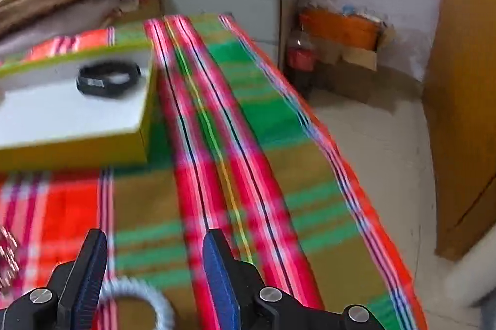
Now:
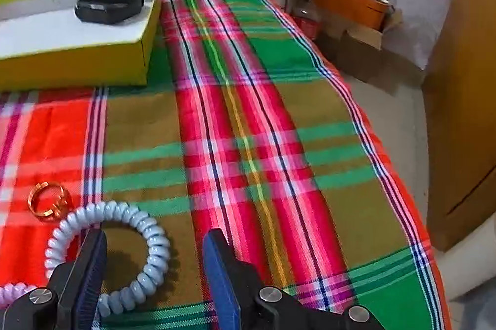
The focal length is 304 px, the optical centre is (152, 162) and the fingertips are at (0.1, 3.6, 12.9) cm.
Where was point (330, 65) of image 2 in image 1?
[319, 122]
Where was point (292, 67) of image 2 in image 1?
[281, 132]
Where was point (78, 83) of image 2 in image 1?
[86, 164]
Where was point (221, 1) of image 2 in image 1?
[213, 63]
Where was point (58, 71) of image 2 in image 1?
[67, 156]
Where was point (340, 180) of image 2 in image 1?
[325, 241]
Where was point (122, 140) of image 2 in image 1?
[130, 221]
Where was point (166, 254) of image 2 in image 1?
[172, 322]
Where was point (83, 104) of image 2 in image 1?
[92, 187]
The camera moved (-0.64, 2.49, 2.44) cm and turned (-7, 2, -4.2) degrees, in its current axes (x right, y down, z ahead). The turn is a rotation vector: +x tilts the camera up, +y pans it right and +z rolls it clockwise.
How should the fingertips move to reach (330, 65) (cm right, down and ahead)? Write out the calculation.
Match in image 1: (319, 122)
Lens distortion: too large to triangulate
Estimated depth ≈ 19.8 cm
Right of the camera ≈ 13.8 cm
Down from the camera ≈ -7.5 cm
Offset = (right, down, depth) - fingertips = (13.8, -7.5, 19.8) - (0.1, 3.6, 12.9) = (13.7, -11.1, 6.9) cm
Between the fingers? no
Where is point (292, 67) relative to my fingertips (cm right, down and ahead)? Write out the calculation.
Match in image 1: (281, 132)
Lens distortion: too large to triangulate
Estimated depth ≈ 19.5 cm
Right of the camera ≈ 10.1 cm
Down from the camera ≈ -6.8 cm
Offset = (right, down, depth) - fingertips = (10.1, -6.8, 19.5) - (0.1, 3.6, 12.9) = (10.0, -10.4, 6.6) cm
Between the fingers? no
